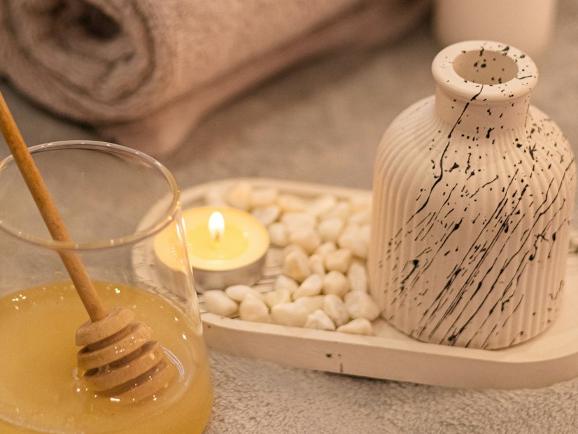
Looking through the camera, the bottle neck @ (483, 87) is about 0.563 m away.
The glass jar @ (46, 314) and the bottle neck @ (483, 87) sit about 0.147 m from each other.
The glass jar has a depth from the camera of 0.566 m.
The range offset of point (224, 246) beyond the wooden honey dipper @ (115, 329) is 0.086 m.
